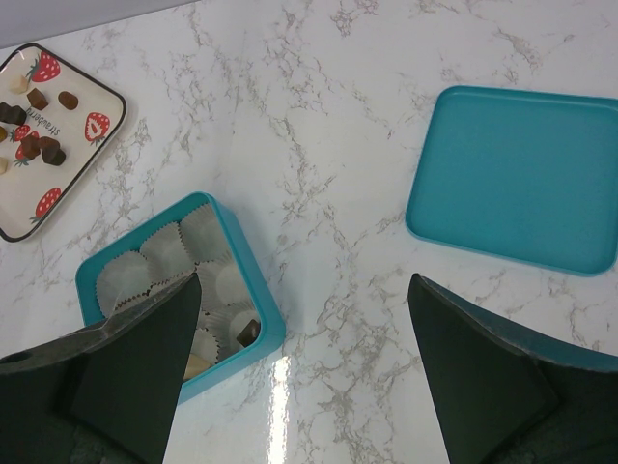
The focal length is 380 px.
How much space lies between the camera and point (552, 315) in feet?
1.090

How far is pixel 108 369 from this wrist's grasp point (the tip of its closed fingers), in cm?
8.0

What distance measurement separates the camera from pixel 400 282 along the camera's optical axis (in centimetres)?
37.9

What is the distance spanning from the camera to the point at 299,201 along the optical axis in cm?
44.0

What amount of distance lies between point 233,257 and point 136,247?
0.416 ft

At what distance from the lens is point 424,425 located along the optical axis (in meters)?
0.332

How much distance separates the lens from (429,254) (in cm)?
38.0

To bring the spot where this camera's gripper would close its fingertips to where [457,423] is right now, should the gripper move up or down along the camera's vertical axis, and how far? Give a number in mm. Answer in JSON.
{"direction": "down", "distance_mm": 31}

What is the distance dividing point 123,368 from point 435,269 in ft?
1.089

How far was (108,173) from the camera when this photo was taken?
1.777 ft

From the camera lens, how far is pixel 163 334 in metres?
0.113

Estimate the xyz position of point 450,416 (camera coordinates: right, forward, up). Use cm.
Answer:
(4.1, 10.7, -5.3)

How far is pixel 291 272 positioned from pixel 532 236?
243 mm

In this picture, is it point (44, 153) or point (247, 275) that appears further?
point (44, 153)

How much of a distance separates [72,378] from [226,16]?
635 millimetres

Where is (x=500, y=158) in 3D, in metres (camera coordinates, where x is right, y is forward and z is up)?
(0.202, 0.391, 0.078)

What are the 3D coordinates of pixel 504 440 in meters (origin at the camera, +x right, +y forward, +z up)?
(0.041, 0.078, -0.043)

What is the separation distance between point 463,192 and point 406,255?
8.9 centimetres

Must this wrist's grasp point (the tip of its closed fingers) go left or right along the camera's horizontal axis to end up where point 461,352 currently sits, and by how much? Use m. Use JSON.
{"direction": "right", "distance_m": 0.042}

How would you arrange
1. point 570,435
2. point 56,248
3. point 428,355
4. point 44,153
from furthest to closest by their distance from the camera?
point 44,153 → point 56,248 → point 428,355 → point 570,435

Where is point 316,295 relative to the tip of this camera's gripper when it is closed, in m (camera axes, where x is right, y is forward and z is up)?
(0.011, 0.249, -0.045)

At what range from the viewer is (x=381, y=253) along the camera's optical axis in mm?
393

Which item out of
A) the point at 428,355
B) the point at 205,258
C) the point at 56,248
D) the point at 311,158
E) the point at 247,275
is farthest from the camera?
the point at 56,248

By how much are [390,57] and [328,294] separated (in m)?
0.307

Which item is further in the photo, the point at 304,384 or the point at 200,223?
the point at 200,223

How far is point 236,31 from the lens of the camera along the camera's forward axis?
22.34 inches
